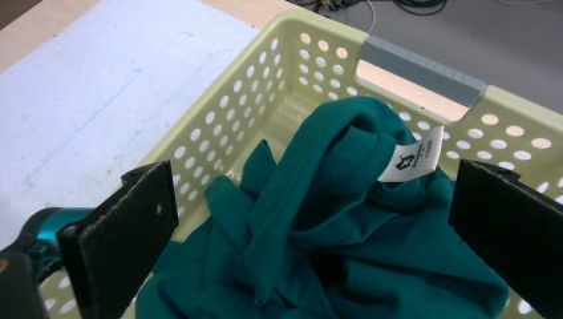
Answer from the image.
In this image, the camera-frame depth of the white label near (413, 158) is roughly fourteen centimetres.
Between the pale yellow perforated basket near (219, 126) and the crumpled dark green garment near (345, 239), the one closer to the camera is the crumpled dark green garment.
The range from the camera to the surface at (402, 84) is twenty-seven centimetres.
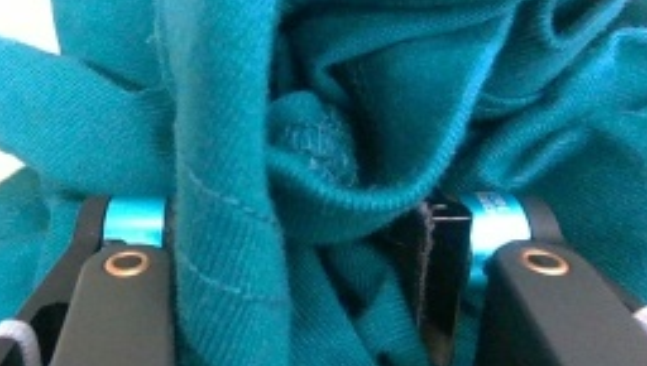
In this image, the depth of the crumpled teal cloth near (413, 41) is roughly eight centimetres.
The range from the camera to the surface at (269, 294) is six centimetres.
